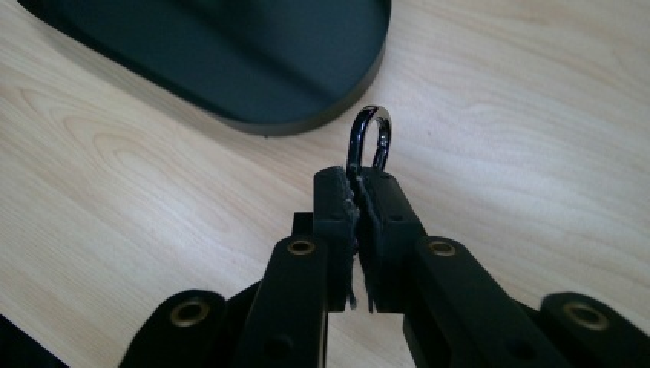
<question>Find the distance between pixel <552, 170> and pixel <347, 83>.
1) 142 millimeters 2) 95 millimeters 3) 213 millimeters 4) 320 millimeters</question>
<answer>1</answer>
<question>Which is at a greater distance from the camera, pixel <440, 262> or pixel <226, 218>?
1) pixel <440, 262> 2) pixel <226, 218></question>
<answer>2</answer>
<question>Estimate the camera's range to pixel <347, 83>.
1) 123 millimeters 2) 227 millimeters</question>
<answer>2</answer>
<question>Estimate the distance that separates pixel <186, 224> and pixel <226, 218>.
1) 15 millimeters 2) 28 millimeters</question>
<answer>2</answer>
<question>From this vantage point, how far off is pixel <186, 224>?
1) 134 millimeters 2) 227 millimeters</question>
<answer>2</answer>
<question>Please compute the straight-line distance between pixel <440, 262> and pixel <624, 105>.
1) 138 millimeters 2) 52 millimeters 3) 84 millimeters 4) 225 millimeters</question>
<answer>4</answer>
